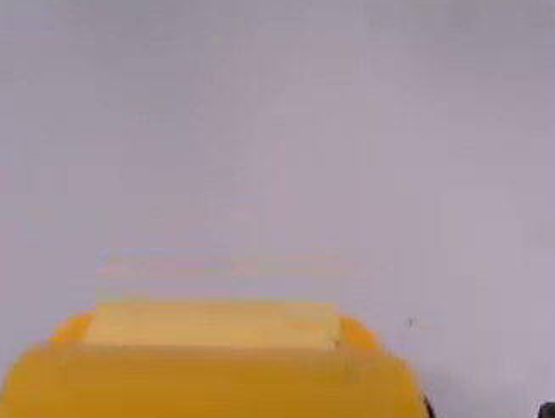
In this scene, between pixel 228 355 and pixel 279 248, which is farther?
pixel 279 248

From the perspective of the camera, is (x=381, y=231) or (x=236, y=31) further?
(x=236, y=31)

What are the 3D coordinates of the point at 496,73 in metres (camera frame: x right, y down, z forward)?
(0.056, -0.035, 0.172)

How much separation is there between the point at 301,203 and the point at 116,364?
79 millimetres

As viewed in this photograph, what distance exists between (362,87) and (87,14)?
0.249 ft

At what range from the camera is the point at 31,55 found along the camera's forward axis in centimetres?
16.6

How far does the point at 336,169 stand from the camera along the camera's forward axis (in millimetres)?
150

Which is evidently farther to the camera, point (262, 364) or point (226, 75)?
point (226, 75)

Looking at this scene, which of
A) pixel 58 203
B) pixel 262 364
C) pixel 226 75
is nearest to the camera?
pixel 262 364

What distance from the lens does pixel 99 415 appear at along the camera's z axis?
6.5cm

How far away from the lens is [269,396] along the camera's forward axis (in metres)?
0.07

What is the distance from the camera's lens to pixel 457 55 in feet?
0.57

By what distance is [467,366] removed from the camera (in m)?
0.12

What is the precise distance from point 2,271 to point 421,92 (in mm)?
105

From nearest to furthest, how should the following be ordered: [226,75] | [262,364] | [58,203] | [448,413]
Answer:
[262,364] → [448,413] → [58,203] → [226,75]

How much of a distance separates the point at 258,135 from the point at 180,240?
3.3 cm

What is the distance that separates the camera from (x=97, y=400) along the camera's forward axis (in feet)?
0.22

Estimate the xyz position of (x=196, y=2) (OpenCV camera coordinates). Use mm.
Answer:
(-22, -57, 182)

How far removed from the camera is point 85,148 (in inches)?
5.87

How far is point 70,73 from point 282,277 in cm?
7.6

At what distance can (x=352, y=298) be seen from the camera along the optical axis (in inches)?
5.18

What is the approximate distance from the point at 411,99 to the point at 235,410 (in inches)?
4.56

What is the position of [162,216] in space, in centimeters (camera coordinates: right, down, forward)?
(-2.4, 0.2, 14.0)
